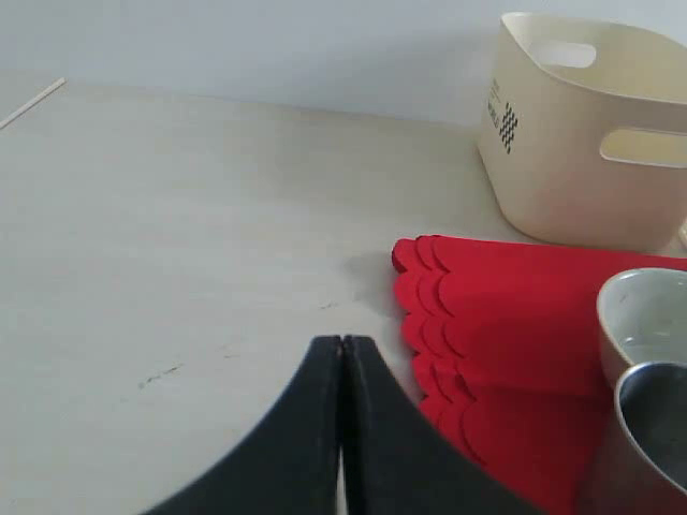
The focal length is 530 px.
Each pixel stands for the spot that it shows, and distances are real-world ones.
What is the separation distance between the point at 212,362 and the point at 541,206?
0.970ft

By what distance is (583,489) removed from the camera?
26.2cm

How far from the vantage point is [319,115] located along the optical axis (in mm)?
654

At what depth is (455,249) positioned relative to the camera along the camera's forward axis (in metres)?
0.411

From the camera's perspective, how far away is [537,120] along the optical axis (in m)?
0.430

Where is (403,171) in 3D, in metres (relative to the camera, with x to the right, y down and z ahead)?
(0.065, -0.066, 0.557)

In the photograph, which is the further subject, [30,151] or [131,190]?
[30,151]

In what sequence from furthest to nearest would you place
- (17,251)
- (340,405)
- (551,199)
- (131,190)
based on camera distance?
(131,190) > (551,199) > (17,251) > (340,405)

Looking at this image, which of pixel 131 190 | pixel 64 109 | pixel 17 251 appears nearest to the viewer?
pixel 17 251

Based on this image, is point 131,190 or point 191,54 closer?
point 131,190

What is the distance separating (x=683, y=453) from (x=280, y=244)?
296 millimetres

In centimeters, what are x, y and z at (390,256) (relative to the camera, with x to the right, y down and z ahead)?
(4.0, 1.9, 43.4)

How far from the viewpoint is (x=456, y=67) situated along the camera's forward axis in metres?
0.628

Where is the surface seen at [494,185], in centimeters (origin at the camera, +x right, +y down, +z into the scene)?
(15.0, -4.8, 52.0)

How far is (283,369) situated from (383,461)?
10.61 inches

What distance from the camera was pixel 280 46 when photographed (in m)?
0.629

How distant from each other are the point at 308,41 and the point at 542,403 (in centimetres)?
47.6

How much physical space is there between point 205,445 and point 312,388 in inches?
8.83

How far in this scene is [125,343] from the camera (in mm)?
337

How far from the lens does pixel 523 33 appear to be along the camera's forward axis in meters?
0.580

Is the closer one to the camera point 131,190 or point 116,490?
point 116,490

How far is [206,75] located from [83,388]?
0.449 meters

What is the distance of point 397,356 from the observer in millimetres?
347
